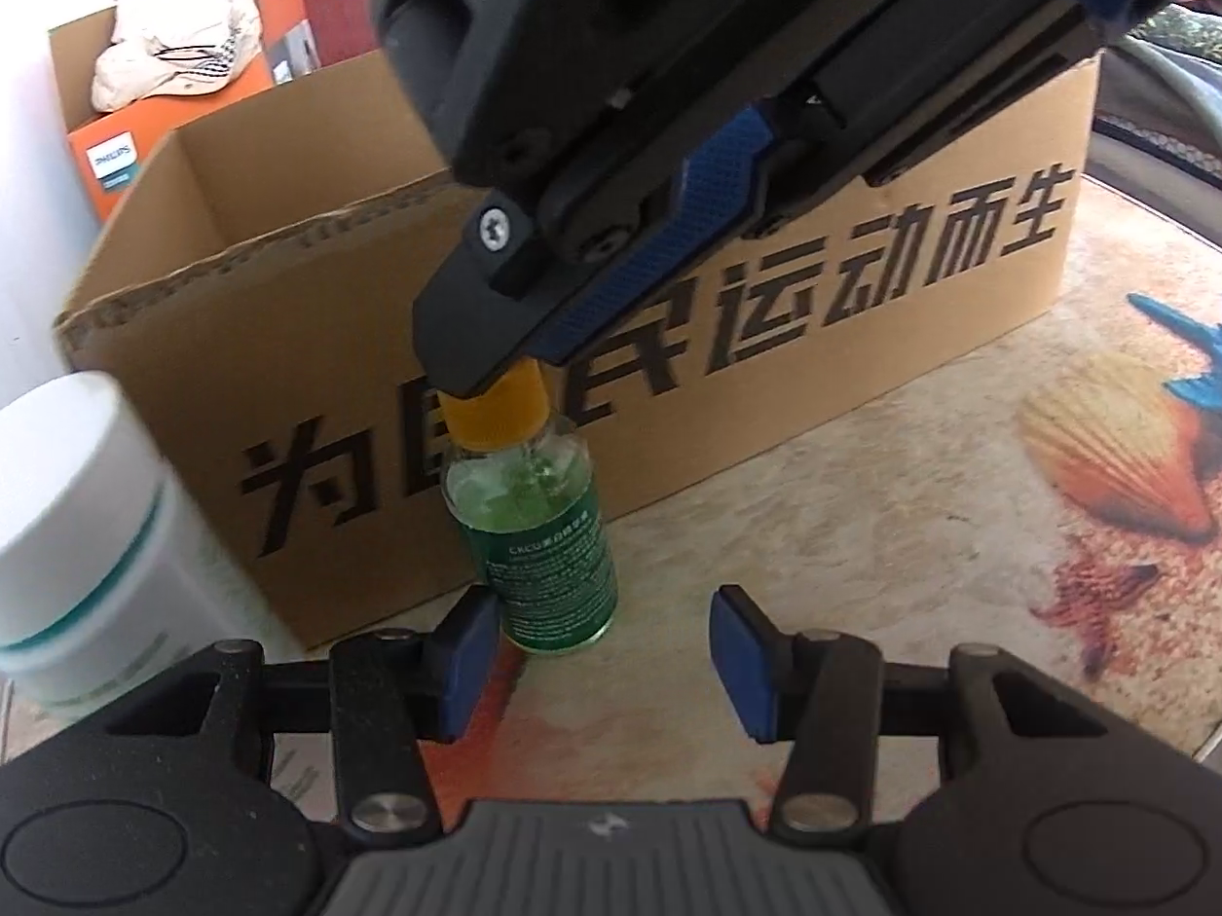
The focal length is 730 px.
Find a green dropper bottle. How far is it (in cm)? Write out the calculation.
Location: (521, 476)
Edge pixels: (467, 539), (594, 484)
Apparent span = √((594 - 467)² + (539 - 484)²) = 138 px
True span ≈ 2.7 cm
Distance from the camera = focal length · true span / apparent span = 730 · 2.7 / 138 = 14.3 cm
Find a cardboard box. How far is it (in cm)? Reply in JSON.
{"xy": [245, 296], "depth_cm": 12.4}
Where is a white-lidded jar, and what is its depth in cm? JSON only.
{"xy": [61, 542], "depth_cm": 8.2}
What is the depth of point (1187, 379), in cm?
21.4
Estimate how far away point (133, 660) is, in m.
0.095
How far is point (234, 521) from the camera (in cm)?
14.7
